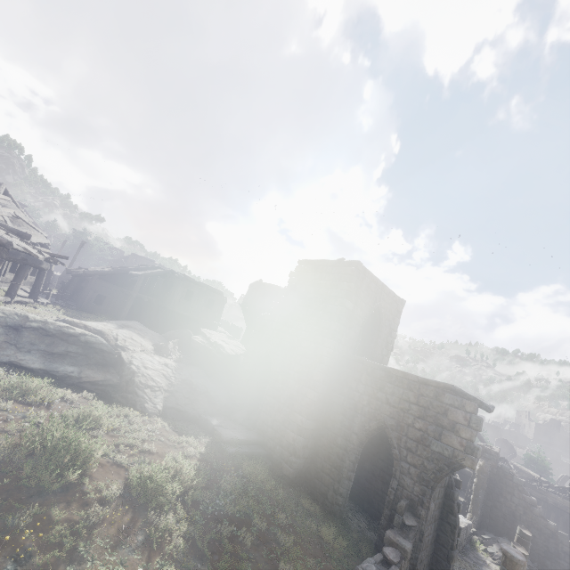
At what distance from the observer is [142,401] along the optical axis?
1235 cm

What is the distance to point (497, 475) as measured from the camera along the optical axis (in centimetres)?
2038

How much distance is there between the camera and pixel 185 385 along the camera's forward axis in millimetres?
15148

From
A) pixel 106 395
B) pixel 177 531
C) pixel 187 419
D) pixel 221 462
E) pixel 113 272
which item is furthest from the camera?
pixel 113 272

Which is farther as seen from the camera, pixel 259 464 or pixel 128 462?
pixel 259 464

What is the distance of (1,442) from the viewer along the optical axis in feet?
21.7

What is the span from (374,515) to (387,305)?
33.8ft

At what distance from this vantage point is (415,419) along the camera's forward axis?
1095 centimetres

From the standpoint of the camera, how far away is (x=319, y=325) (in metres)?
14.4

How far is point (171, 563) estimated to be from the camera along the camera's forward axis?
244 inches

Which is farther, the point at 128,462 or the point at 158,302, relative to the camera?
the point at 158,302

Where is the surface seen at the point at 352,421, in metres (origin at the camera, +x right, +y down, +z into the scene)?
(2.96, 6.01, 12.54)

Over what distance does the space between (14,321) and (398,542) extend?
16.7m

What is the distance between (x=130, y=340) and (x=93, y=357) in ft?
9.29

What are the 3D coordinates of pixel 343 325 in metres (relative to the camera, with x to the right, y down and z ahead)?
(2.85, 1.98, 13.95)

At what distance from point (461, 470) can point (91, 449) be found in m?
28.9

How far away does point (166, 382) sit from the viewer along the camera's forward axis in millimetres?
14336

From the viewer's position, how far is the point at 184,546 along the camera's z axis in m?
6.58

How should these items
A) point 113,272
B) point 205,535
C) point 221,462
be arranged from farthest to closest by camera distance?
point 113,272 → point 221,462 → point 205,535

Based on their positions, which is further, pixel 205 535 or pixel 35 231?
pixel 35 231

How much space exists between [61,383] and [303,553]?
423 inches

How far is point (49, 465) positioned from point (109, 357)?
7.36m

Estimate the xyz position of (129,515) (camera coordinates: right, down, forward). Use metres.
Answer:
(-3.61, 5.35, 6.63)
